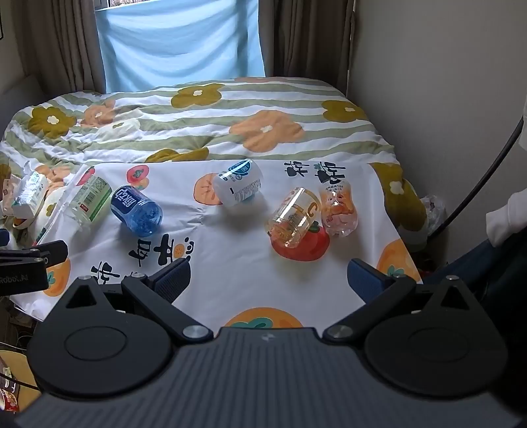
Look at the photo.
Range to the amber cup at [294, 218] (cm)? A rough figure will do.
36 cm

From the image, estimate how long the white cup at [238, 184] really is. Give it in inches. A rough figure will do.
3 in

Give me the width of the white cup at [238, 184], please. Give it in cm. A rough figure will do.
6 cm

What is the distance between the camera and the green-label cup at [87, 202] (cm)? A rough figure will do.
37 cm

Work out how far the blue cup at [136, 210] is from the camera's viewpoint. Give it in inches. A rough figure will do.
14 in

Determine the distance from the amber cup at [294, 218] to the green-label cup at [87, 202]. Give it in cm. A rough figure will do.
38 cm

